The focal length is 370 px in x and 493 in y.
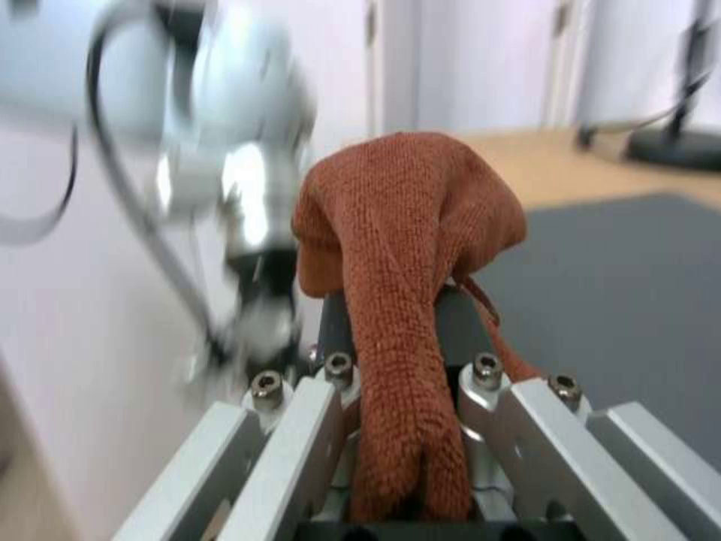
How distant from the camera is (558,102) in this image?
3.610 ft

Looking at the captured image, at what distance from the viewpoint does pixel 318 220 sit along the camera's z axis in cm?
14.7

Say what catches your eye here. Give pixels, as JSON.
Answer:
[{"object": "cloth", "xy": [405, 301]}]

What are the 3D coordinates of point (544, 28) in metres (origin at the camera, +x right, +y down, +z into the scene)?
(0.556, -0.531, 1.055)

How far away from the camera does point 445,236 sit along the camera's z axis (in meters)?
0.13

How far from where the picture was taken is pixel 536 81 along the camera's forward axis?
3.611 ft

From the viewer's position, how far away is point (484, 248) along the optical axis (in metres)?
0.15

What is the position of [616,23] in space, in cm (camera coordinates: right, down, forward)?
(79.5, -56.3, 109.4)

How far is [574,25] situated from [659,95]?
275 millimetres

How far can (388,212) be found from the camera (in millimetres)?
120

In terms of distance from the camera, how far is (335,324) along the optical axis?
0.372 feet

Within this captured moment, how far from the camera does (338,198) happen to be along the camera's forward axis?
0.13m

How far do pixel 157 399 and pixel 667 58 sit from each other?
4.932ft
